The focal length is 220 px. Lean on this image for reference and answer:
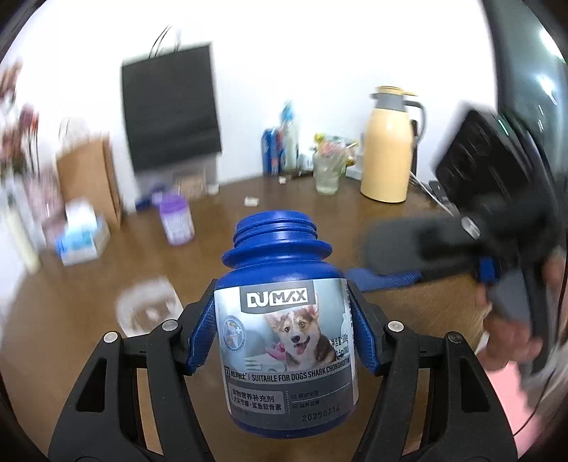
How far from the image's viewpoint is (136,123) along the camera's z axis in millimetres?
421

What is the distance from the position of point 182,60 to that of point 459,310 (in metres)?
0.777

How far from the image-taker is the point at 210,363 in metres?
0.204

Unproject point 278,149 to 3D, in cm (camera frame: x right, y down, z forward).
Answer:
(-1.4, -27.5, 75.0)

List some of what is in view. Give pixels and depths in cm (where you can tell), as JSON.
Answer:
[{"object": "clear plastic container", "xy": [149, 313]}, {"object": "tissue box", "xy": [81, 237]}, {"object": "blue bottle", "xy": [284, 320], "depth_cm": 7.3}, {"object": "brown paper bag", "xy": [88, 181]}, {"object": "yellow thermos jug", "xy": [388, 150], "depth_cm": 48.1}, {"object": "purple-lidded jar", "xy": [175, 220], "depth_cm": 38.8}]

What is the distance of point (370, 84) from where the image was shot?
0.856 m

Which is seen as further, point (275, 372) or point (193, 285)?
point (193, 285)

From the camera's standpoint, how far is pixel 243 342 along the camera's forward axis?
0.073m

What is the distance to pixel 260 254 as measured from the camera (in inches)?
3.61

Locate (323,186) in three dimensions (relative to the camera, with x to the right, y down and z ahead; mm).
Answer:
(114, -115, 602)

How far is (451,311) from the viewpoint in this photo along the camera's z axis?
0.233 meters

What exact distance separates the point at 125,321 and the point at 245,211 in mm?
408

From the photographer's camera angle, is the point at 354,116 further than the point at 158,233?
Yes

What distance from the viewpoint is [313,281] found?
0.081 meters

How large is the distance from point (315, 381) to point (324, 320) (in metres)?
0.024

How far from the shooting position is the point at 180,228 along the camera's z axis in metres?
0.398

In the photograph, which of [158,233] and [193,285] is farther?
[158,233]

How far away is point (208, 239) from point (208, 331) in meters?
0.366
